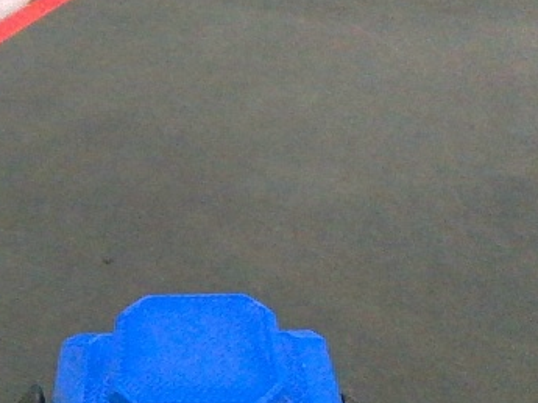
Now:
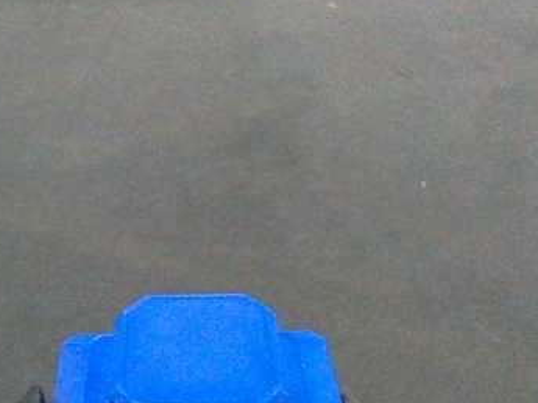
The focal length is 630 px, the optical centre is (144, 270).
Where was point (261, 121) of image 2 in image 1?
[522, 183]
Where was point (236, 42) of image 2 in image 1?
[488, 84]
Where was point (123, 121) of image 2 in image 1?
[361, 158]
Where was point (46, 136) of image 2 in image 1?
[276, 162]
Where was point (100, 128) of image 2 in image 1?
[335, 163]
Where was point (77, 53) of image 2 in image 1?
[307, 73]
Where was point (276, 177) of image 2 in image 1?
out of view
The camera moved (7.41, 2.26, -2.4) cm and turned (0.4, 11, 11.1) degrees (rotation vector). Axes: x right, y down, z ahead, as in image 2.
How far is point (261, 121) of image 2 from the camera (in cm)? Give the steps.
Match in image 1: (522, 183)
Lens distortion: small
Corrected for the turn = (522, 183) rotated by (-0.4, -11, -11.1) degrees = (353, 141)
Disparity in x = 353 - 261 = 92 px
Pixels from centre = 353 - 144 = 209 px
Depth = (focal length × move right - pixels from centre × move ahead) / disparity = (630 × 7.41 - 209 × (-2.4)) / 92 = (4668.3 - (-501.6)) / 92 = 5169.9 / 92 = 56.2 cm
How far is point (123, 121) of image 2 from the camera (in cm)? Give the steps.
Match in image 1: (361, 158)
Lens distortion: small
Corrected for the turn = (361, 158) rotated by (-0.4, -11, -11.1) degrees = (209, 141)
Disparity in x = 209 - 123 = 86 px
Pixels from centre = 209 - 144 = 65 px
Depth = (focal length × move right - pixels from centre × move ahead) / disparity = (630 × 7.41 - 65 × (-2.4)) / 86 = (4668.3 - (-156)) / 86 = 4824.3 / 86 = 56.1 cm
